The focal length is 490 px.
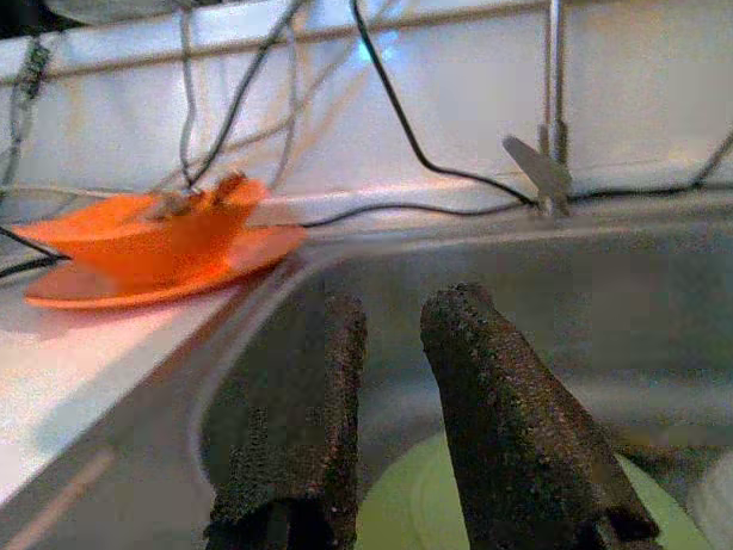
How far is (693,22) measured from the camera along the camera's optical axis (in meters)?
0.458

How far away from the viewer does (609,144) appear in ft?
1.666

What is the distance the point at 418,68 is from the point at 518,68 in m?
0.102

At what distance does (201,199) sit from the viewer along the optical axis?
341 millimetres

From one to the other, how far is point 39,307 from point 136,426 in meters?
0.247

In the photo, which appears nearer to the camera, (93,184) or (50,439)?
(50,439)

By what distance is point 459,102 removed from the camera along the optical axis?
0.500 meters

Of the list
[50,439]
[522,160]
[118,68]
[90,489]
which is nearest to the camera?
[90,489]

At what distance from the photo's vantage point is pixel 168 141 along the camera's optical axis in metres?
0.538

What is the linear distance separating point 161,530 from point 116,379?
0.406 feet

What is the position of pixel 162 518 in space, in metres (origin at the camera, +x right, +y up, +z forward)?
(-0.062, -0.074, 0.145)

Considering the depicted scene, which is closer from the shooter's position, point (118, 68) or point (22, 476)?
point (22, 476)

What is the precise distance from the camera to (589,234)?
17.40 inches

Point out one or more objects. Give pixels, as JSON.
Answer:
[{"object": "green plate", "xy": [410, 512]}]

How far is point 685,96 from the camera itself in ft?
1.581

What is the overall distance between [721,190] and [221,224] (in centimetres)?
49.8

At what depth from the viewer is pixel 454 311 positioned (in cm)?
9.3

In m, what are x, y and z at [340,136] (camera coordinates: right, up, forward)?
(-0.028, 0.152, 0.523)
